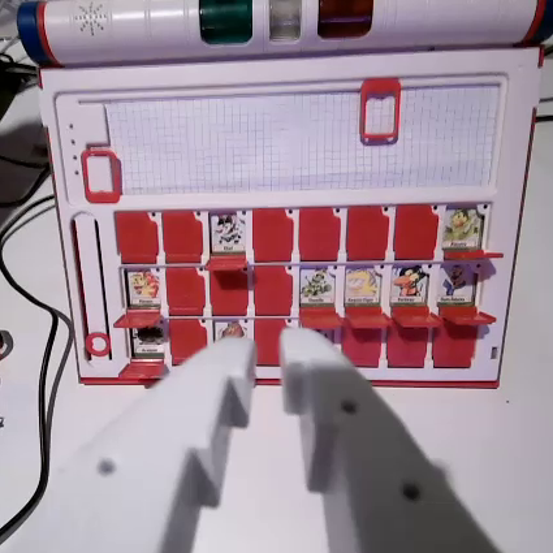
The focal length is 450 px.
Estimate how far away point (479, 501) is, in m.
0.291
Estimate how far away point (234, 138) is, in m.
0.294
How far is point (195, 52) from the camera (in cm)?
27.8
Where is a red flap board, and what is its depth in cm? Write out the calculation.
Location: (181, 228)
Opposite edges: (182, 211), (182, 262)
Size in pixels = 262 - 211 = 51 px
True size ≈ 3.5 cm
Distance = focal length * true size / size in pixels = 450 * 3.5 / 51 = 30.9 cm
